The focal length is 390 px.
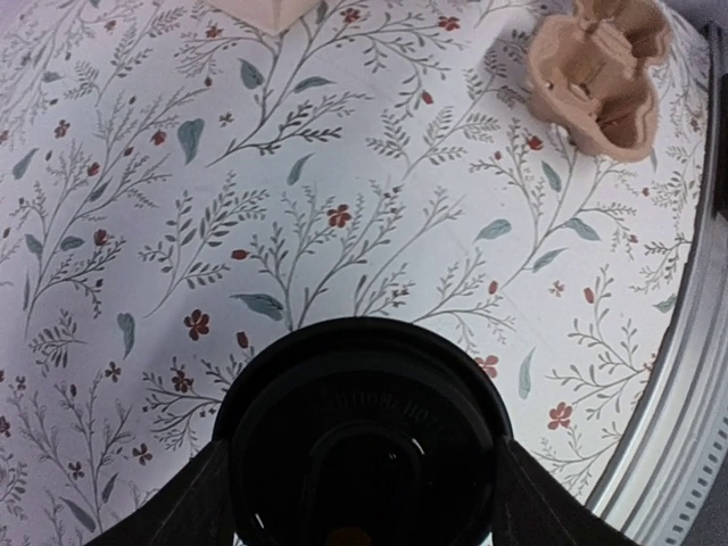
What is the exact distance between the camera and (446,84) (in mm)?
243

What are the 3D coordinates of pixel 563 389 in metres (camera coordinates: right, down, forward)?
(0.127, 0.076, 0.212)

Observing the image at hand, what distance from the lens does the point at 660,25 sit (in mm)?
224

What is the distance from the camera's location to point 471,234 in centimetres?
22.5

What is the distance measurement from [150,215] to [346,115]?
14.1 centimetres

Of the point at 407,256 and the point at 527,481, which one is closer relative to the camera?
the point at 527,481

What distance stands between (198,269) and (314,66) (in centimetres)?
15.5

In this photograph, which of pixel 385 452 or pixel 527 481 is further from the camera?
pixel 385 452

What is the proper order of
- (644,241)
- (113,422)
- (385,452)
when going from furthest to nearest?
(644,241)
(113,422)
(385,452)

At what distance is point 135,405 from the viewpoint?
0.659 feet

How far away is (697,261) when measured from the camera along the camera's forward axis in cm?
23.0

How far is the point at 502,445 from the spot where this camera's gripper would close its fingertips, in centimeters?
3.7

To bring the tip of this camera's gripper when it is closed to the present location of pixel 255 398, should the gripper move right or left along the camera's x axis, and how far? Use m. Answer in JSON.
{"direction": "left", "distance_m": 0.028}

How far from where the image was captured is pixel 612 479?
0.202 m

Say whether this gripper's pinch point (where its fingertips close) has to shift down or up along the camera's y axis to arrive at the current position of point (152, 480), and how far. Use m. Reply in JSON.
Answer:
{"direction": "down", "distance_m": 0.081}

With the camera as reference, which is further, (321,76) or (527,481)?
(321,76)

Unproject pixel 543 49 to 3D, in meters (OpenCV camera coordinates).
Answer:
(0.117, -0.140, 0.203)

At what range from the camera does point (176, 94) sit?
0.772 ft

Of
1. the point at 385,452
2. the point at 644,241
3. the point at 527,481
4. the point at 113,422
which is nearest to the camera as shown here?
the point at 527,481

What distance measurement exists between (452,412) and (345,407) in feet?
0.088

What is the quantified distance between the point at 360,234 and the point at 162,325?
13.1 centimetres

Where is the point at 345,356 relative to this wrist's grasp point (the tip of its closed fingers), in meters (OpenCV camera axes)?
(-0.004, -0.030, 0.001)

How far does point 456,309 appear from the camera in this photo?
0.218 m

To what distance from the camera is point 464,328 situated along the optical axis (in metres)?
0.216

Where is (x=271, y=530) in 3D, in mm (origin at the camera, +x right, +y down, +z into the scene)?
(-23, 69, 84)

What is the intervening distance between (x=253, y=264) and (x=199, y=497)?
0.532ft

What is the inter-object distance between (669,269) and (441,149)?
196 millimetres
